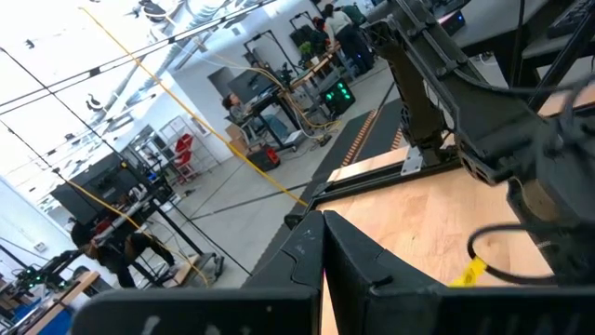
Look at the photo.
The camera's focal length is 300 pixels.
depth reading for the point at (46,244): 3.74 meters
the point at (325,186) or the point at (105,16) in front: the point at (325,186)
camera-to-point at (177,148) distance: 5.43 meters
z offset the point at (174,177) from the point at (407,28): 5.13 meters
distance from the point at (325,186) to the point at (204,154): 5.23 meters
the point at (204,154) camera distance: 5.80 meters
